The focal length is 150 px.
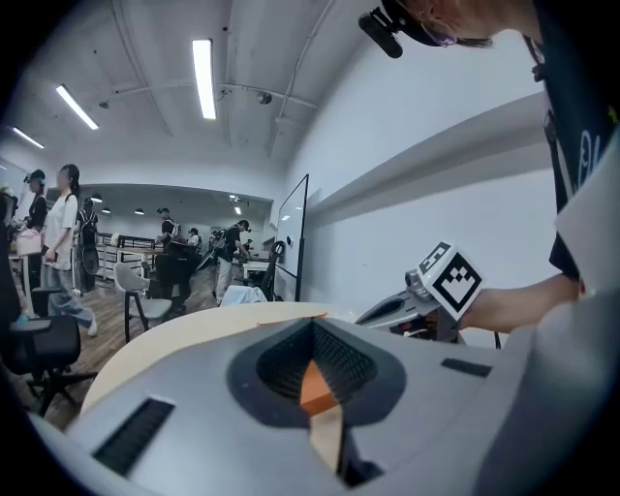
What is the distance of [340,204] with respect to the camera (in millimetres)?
1220

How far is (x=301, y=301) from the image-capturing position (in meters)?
1.835

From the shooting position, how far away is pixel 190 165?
7.748 feet

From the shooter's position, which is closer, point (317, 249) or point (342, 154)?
point (342, 154)

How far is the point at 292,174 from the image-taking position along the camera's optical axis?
2.475 metres

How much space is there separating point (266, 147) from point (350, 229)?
3.061 metres

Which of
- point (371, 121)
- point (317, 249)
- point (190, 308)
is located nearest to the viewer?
point (371, 121)

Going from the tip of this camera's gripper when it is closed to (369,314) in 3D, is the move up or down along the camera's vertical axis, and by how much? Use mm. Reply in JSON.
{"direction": "down", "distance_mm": 52}

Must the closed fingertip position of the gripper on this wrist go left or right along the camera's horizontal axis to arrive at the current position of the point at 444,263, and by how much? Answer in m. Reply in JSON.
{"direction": "right", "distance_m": 0.145}

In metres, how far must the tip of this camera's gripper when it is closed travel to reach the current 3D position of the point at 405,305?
0.140

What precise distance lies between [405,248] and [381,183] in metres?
0.419

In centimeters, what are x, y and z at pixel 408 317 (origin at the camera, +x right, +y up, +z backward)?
(11.9, -8.5, -14.8)

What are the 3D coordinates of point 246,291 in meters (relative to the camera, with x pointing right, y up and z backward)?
(-0.596, -0.408, -1.274)

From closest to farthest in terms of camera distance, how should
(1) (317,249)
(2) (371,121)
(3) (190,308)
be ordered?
(2) (371,121)
(1) (317,249)
(3) (190,308)

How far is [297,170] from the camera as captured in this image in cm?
214.0

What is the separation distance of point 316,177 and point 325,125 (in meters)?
0.630

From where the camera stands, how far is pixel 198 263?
1463 millimetres

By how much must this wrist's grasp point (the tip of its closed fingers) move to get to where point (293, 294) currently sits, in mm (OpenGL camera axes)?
(-275, -683, -2083)

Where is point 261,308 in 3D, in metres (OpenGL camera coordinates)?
(-0.249, -0.309, -0.687)

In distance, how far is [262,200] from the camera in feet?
10.205

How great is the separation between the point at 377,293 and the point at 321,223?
965mm

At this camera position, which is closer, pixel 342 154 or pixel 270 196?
pixel 342 154

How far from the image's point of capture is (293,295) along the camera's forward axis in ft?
7.186

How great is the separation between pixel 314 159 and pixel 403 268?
1464 mm

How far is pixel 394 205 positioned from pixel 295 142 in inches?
105.51

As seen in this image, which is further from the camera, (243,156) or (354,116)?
(243,156)

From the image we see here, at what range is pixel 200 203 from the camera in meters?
4.418
